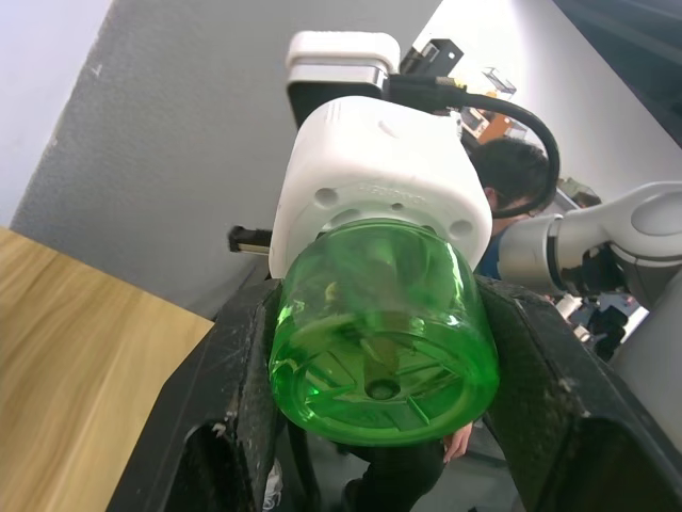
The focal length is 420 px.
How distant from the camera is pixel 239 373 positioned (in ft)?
0.208

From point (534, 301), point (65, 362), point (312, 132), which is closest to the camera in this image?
point (534, 301)

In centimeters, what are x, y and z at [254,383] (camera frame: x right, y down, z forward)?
(-1.4, 2.1, 6.7)

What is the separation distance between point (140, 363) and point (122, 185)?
0.296 meters

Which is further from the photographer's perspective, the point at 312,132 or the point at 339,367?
the point at 312,132

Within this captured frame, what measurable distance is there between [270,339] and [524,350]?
45 millimetres

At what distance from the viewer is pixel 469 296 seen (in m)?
0.081

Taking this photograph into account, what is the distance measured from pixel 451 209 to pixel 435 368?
3.9 cm

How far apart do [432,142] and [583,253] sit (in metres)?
0.233

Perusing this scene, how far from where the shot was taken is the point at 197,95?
56.4 cm

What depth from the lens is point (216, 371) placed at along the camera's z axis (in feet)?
0.212

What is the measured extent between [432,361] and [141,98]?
585 millimetres

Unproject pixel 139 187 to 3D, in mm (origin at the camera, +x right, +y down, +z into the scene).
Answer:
(-291, -93, 611)

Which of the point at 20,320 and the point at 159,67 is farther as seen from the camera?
the point at 159,67

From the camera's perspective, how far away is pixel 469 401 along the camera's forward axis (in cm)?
7.8

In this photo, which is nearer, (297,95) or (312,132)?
(312,132)

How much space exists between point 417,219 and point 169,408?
6.6 centimetres

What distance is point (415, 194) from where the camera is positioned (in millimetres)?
95

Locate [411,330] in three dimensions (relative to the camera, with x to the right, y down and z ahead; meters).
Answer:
(0.012, 0.013, 0.072)

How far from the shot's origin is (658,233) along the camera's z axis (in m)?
0.249

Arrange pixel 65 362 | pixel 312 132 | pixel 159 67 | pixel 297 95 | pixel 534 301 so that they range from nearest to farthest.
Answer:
1. pixel 534 301
2. pixel 312 132
3. pixel 297 95
4. pixel 65 362
5. pixel 159 67

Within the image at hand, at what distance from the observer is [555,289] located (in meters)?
0.307

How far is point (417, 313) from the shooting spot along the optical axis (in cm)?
7.2
